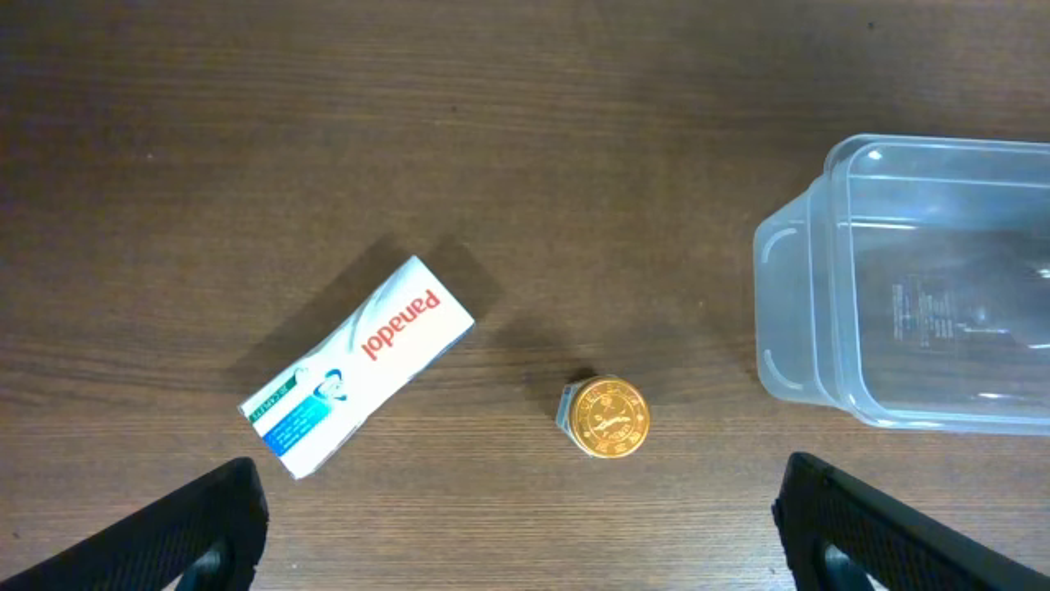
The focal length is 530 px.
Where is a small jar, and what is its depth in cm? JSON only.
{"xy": [606, 416], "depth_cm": 26.2}
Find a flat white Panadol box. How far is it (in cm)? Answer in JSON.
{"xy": [356, 365], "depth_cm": 27.6}
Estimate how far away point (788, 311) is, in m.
0.297
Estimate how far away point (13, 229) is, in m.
0.309
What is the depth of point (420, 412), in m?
0.306
